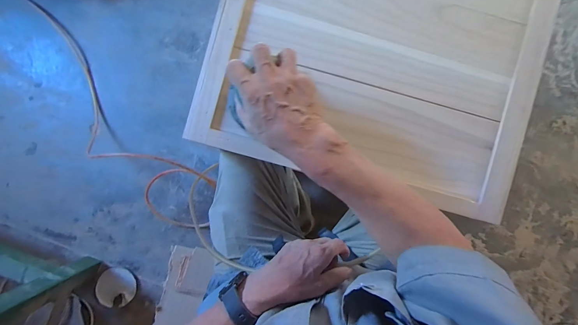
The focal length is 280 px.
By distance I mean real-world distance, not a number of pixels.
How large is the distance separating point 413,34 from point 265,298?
42.8 cm

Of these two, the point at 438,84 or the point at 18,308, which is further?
the point at 18,308

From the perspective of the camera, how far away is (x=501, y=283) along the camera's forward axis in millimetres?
250

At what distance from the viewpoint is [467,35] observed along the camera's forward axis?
1.422ft

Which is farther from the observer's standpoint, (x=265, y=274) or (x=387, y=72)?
(x=387, y=72)

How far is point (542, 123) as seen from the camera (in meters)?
0.935

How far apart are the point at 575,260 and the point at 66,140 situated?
1722 mm

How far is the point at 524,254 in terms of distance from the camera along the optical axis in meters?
0.926

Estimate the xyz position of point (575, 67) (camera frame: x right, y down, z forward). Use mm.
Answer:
(949, -312, 940)

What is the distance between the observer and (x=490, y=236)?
92.3 cm

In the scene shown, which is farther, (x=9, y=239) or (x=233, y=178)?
(x=9, y=239)

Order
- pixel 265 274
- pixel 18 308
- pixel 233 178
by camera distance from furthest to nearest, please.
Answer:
pixel 18 308 > pixel 233 178 > pixel 265 274

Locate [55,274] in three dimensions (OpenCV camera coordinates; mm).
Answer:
(-620, 299, 753)

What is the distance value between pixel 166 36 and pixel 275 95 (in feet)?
2.673

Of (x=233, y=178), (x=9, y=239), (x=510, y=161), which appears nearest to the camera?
(x=510, y=161)

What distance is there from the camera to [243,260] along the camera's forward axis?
51.4 centimetres

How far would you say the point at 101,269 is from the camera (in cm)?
91.3

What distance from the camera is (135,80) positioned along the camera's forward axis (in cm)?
94.2

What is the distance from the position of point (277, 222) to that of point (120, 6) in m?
0.885

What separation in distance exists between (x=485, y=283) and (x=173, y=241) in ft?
2.851

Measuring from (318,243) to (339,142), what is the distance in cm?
16.5

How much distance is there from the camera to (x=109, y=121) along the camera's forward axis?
902 millimetres

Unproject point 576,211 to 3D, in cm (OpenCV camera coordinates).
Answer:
(94.5, 16.2, 92.6)
